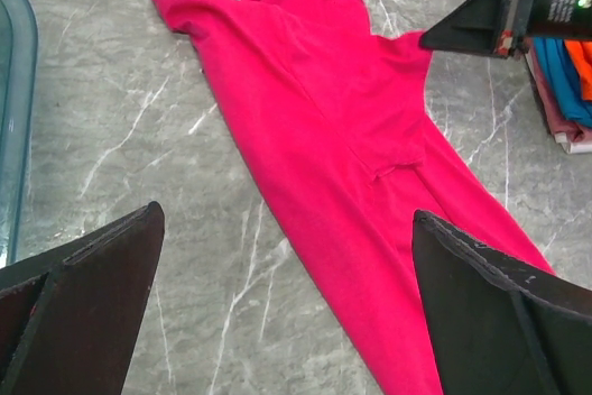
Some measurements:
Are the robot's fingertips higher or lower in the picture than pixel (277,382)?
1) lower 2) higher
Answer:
2) higher
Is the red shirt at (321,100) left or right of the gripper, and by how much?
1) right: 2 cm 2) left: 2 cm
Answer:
1) right: 2 cm
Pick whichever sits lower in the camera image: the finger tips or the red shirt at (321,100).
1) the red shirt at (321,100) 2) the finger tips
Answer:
2) the finger tips
